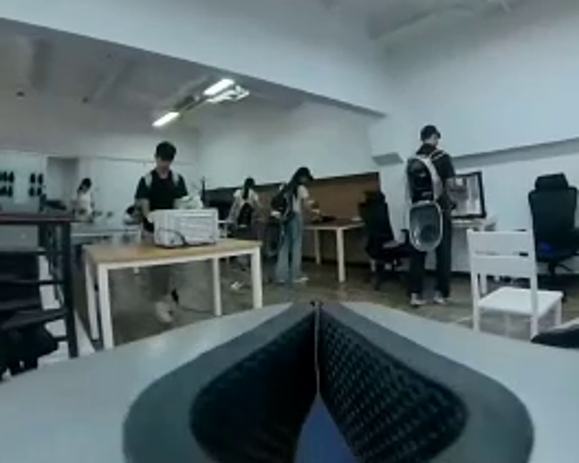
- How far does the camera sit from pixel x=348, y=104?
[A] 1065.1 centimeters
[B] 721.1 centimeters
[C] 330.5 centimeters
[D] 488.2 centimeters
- [C] 330.5 centimeters
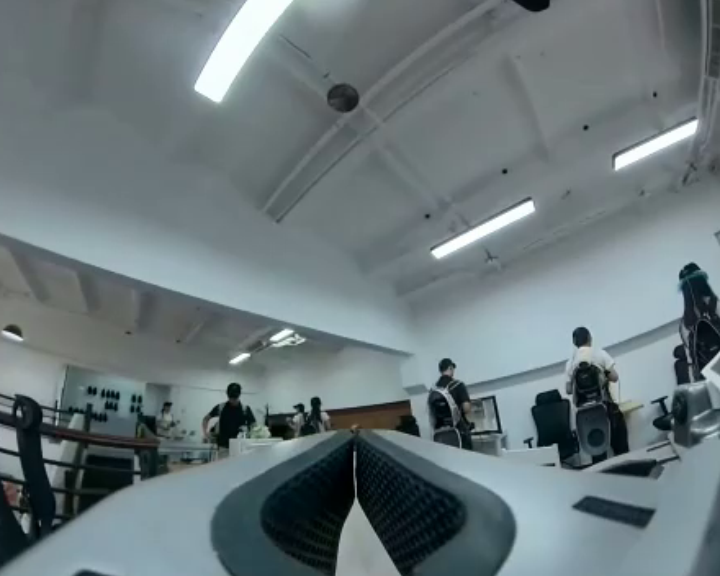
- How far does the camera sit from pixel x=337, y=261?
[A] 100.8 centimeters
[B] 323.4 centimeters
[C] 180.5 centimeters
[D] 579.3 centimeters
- [B] 323.4 centimeters
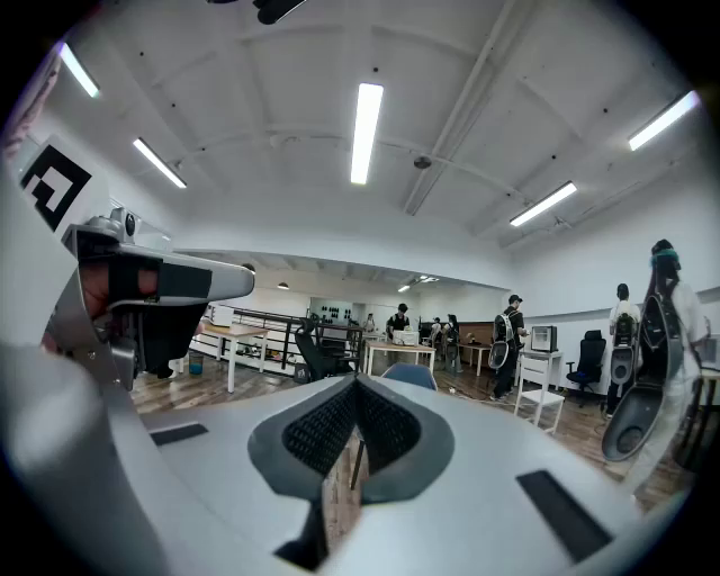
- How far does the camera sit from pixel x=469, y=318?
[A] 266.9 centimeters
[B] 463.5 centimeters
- [B] 463.5 centimeters
